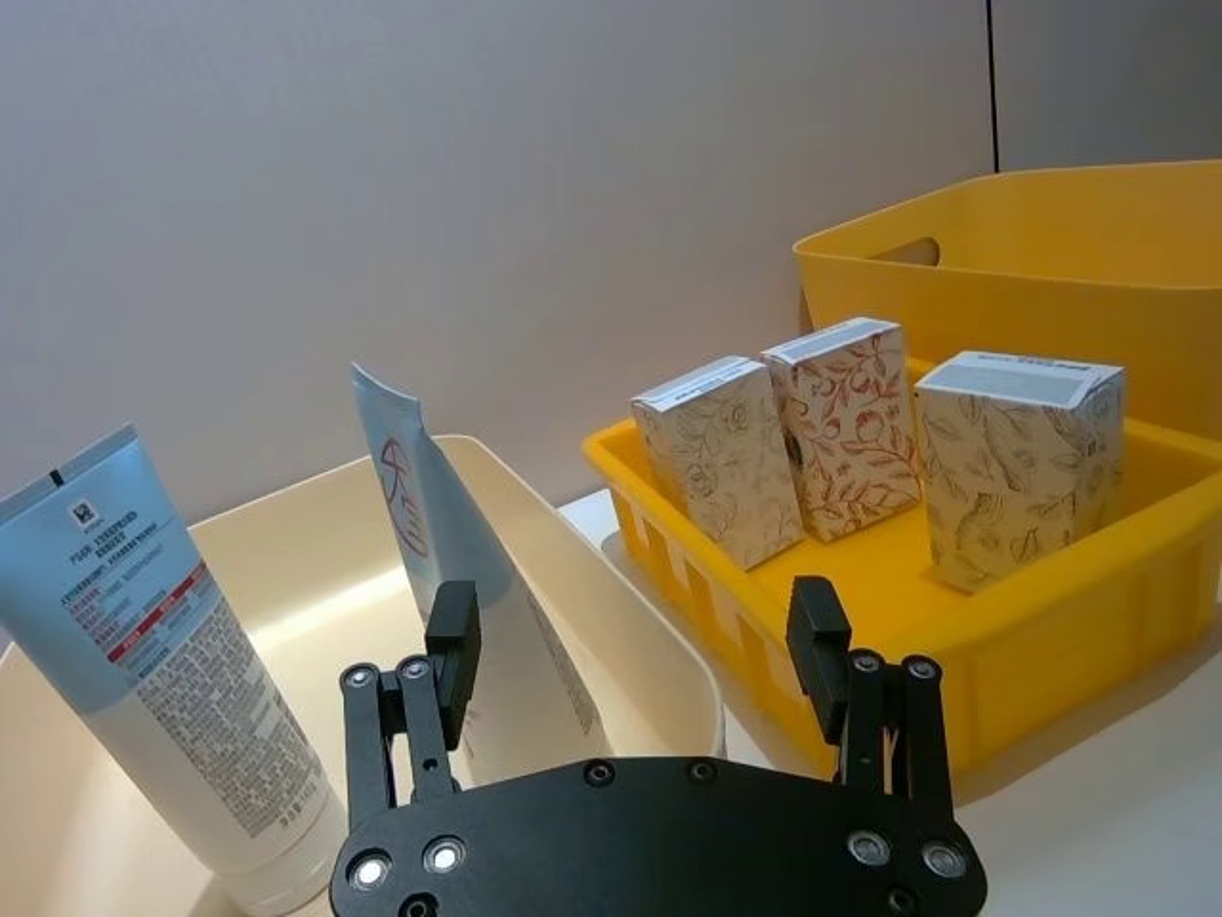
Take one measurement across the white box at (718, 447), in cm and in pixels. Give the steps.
True size ≈ 10.3 cm
Edges: (693, 373), (759, 562)
Size in pixels = √((759 - 693)² + (562 - 373)²) = 200 px
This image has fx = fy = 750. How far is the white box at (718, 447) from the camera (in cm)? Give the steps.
Distance = focal length · true size / size in pixels = 750 · 10.3 / 200 = 38.6 cm
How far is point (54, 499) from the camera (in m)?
0.22
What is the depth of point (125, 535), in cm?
24.0
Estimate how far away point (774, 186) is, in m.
0.51
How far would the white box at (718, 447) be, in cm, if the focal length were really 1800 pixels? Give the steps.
Distance = focal length · true size / size in pixels = 1800 · 10.3 / 200 = 92.7 cm
